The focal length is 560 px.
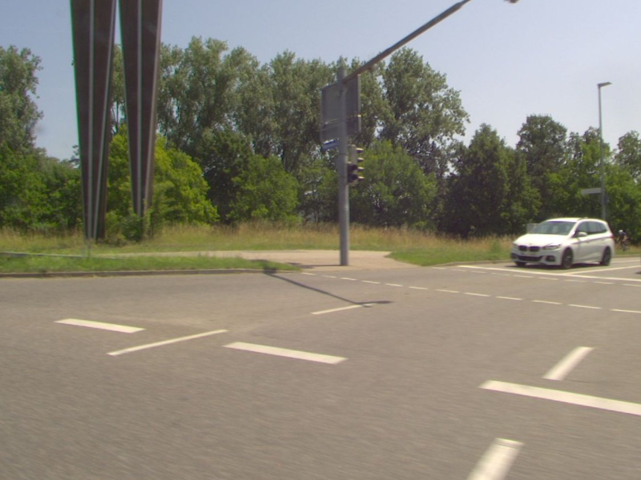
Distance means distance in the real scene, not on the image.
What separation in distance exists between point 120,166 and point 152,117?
33.6 metres

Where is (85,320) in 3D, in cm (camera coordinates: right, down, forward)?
(-311, 103, 799)

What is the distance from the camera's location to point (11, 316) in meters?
8.45

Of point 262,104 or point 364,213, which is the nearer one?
point 364,213

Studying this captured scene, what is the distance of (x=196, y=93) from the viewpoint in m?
79.1

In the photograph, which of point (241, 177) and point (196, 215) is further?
point (241, 177)

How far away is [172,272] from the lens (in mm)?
13499

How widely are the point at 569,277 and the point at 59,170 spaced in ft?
208

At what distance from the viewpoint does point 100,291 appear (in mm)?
10782

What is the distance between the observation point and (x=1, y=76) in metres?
70.3

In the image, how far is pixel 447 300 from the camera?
9.56m

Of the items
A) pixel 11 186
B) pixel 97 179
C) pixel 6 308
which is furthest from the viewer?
pixel 11 186

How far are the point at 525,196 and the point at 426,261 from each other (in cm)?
5107

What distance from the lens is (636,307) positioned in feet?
28.9

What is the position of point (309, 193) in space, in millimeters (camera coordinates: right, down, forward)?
(-1245, -5448, 68594)

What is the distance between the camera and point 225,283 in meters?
11.7

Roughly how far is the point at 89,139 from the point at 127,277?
15.5 metres

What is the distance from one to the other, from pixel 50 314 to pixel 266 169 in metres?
54.6

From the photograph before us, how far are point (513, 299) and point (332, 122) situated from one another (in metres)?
9.48

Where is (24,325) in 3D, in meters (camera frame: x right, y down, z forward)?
(-3.73, 1.04, 7.70)

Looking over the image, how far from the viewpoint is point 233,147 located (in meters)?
69.6

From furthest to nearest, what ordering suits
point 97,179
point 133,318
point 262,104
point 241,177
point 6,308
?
point 262,104, point 241,177, point 97,179, point 6,308, point 133,318

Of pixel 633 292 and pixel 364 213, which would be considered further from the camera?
pixel 364 213
